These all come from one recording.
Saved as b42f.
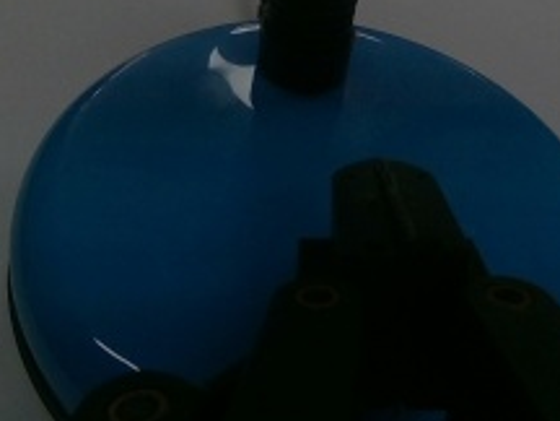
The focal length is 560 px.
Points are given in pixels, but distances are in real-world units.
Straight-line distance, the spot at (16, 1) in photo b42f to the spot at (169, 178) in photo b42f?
12.7 cm
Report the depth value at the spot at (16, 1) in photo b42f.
20.5 cm
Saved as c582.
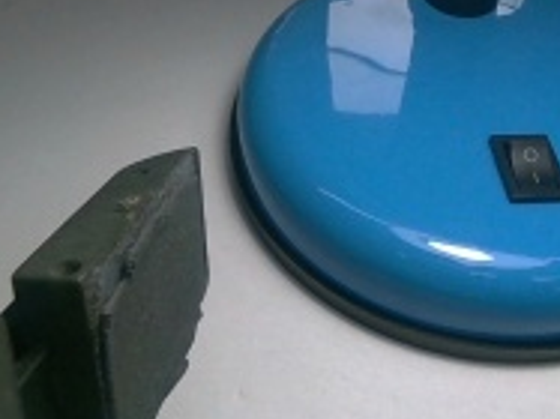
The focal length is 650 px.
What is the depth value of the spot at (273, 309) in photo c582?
15.7 cm
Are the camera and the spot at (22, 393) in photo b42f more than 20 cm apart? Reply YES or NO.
NO
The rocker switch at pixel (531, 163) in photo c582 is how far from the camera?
14.9 cm
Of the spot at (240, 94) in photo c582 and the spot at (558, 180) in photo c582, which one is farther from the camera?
the spot at (240, 94) in photo c582
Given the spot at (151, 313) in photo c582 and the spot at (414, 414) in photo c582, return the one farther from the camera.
the spot at (414, 414) in photo c582
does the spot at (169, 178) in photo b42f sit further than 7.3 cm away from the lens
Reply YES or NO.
YES
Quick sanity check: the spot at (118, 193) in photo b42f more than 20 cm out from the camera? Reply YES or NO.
NO
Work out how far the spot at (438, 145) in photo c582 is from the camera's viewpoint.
15.6 cm
